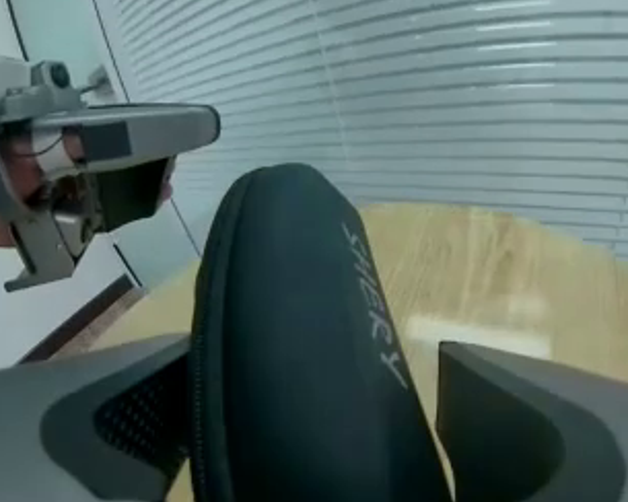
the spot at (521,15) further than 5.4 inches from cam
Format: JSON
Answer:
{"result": true}
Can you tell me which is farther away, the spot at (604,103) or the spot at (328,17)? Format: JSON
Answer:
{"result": "spot at (328,17)"}
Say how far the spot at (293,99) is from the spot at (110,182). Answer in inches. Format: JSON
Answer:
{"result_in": 12.9}
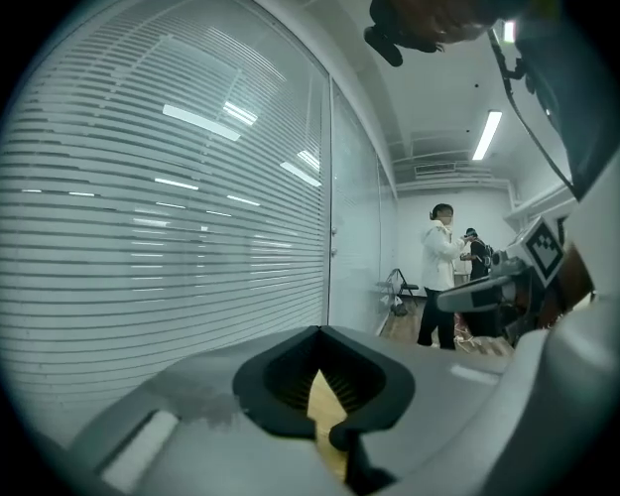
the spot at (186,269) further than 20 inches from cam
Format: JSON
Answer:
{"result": false}
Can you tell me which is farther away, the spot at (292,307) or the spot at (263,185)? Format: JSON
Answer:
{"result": "spot at (292,307)"}
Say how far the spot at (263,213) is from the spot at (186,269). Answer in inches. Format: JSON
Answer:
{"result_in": 10.0}
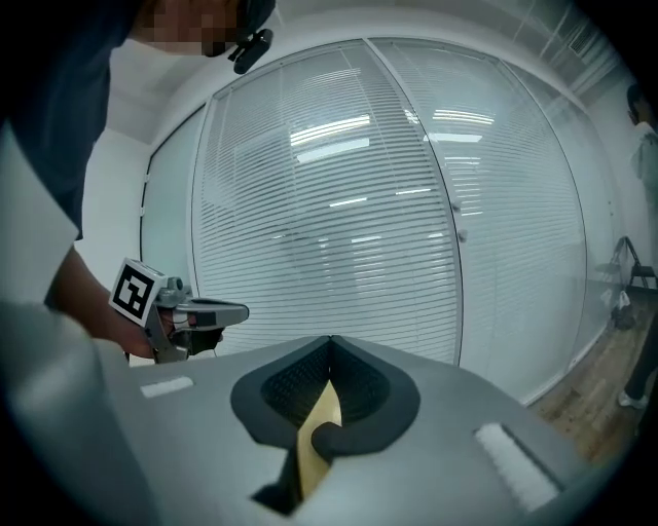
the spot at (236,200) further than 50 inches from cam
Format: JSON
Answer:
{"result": false}
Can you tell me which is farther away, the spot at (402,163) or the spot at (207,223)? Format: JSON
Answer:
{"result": "spot at (207,223)"}
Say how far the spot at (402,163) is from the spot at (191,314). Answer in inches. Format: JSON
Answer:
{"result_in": 26.0}
